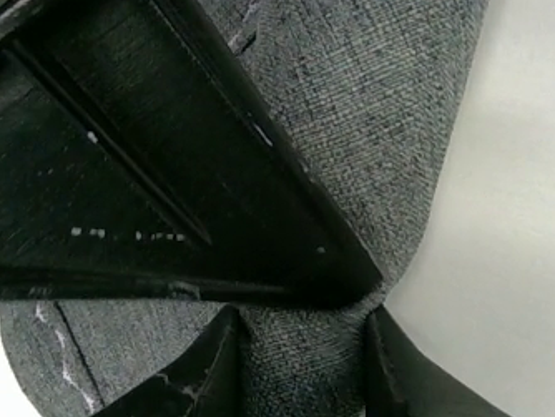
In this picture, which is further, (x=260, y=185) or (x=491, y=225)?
(x=491, y=225)

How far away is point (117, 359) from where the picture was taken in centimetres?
19.2

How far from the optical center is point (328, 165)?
0.143m

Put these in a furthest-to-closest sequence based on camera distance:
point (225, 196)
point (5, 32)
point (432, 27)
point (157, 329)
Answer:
1. point (157, 329)
2. point (432, 27)
3. point (225, 196)
4. point (5, 32)

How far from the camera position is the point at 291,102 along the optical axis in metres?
0.146

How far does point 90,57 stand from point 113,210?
0.025 metres

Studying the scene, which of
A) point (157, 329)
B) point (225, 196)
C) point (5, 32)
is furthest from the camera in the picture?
point (157, 329)

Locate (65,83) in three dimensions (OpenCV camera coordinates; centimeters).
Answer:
(-3.3, -1.9, 10.4)

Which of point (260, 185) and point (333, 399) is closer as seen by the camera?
point (260, 185)

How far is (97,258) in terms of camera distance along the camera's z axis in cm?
11.5

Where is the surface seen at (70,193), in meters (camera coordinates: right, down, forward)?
(-0.034, -0.002, 0.109)

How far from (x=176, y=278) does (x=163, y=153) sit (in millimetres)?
24

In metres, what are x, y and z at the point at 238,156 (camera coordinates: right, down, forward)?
(-0.007, -0.009, 0.116)

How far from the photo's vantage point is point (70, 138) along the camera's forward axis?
0.106 meters

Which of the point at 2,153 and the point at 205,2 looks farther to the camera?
the point at 205,2

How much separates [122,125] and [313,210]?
0.040 metres

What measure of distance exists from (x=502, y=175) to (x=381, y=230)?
0.030 meters

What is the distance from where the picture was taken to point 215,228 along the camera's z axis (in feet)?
0.391

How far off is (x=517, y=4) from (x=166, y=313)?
119mm

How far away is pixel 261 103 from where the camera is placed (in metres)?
0.115

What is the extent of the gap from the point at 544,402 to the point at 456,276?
32 millimetres

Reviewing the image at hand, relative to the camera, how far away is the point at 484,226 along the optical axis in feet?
0.469

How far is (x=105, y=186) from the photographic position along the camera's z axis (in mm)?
111
